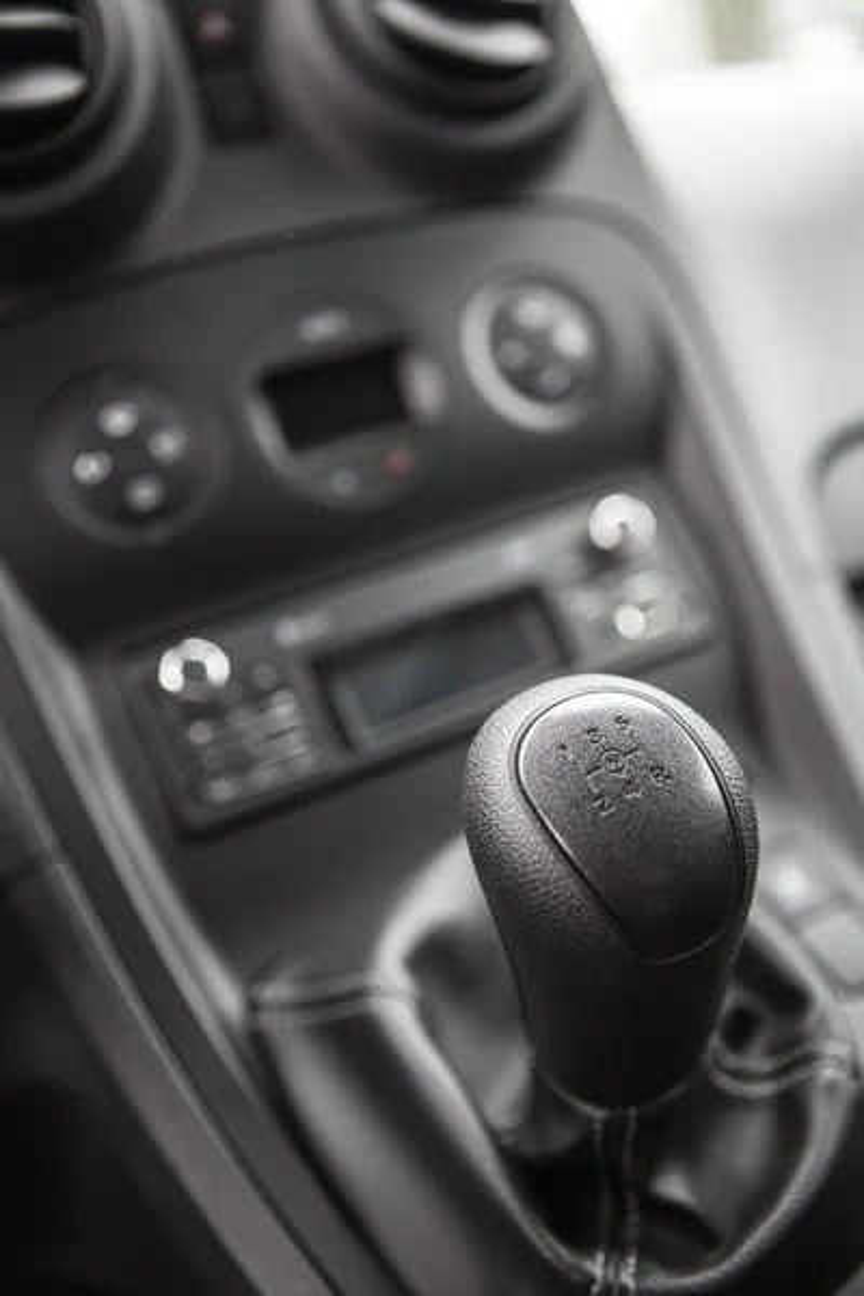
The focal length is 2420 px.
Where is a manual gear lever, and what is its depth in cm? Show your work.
Position in the image: (612, 880)
Endpoints: (590, 677), (638, 1104)
Span in the image = √((638 − 590)² + (1104 − 677)²) = 430 px
Real span ≈ 10.1 cm
Depth = focal length × real span ÷ span in the image = 2420 × 10.1 ÷ 430 = 56.8 cm
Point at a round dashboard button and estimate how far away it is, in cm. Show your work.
Position in the image: (126, 459)
Endpoints: (61, 400), (191, 515)
Span in the image = √((191 − 61)² + (515 − 400)²) = 174 px
Real span ≈ 5.2 cm
Depth = focal length × real span ÷ span in the image = 2420 × 5.2 ÷ 174 = 72.3 cm
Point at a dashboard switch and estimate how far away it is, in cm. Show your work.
Position in the image: (534, 353)
Endpoints: (493, 288), (575, 424)
Span in the image = √((575 − 493)² + (424 − 288)²) = 159 px
Real span ≈ 5.1 cm
Depth = focal length × real span ÷ span in the image = 2420 × 5.1 ÷ 159 = 77.6 cm
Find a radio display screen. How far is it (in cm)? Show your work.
Position in the image: (441, 668)
Endpoints: (335, 709), (551, 627)
Span in the image = √((551 − 335)² + (709 − 627)²) = 231 px
Real span ≈ 7.2 cm
Depth = focal length × real span ÷ span in the image = 2420 × 7.2 ÷ 231 = 75.4 cm
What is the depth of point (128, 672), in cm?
72.2
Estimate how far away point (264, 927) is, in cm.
72.6
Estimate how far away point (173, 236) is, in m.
0.747
